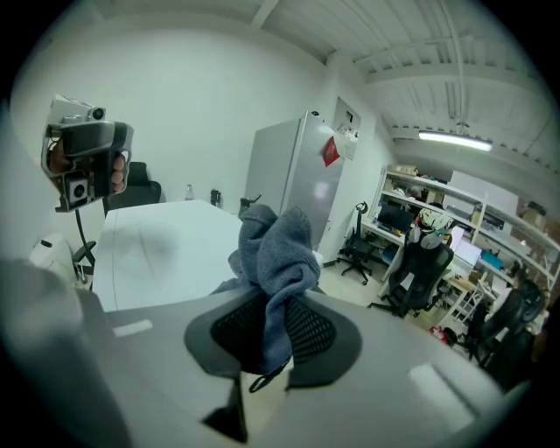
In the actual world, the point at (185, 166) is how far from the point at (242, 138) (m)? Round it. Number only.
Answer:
0.54
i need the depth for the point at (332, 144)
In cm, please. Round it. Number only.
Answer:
72
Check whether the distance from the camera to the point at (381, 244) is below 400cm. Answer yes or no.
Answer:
yes
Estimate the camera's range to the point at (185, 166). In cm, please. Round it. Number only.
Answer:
89
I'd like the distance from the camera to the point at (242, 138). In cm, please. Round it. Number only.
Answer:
101
